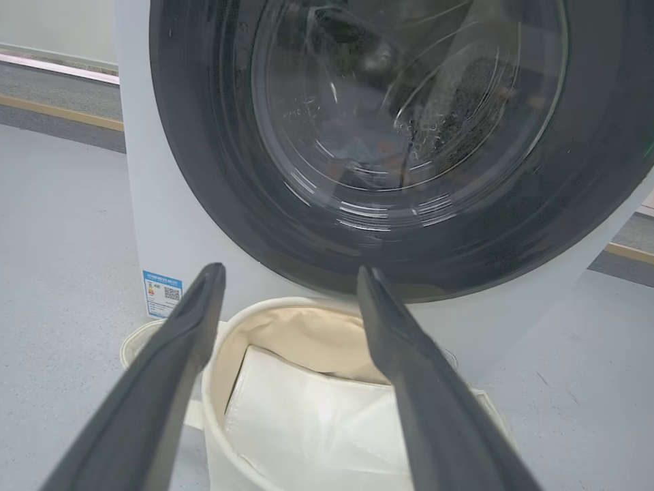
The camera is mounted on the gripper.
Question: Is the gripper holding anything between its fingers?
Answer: No, nothing visible between them.

Question: What depth does the camera see the washing machine at column 154, row 204 at, in inches? Number only.
Answer: 18

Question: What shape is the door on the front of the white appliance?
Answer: The door is round.

Question: Depth estimate for the basket at column 229, row 470, please. (in inches) Number only.
Answer: 12

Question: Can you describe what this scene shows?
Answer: A white front-loading washing machine with a dark round door stands on a pale grey floor. In front of it is a cream-coloured basket with a pale lining, and two dark gripper fingers reach in from the bottom of the view.

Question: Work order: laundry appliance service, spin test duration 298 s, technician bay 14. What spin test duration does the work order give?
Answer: 298 s

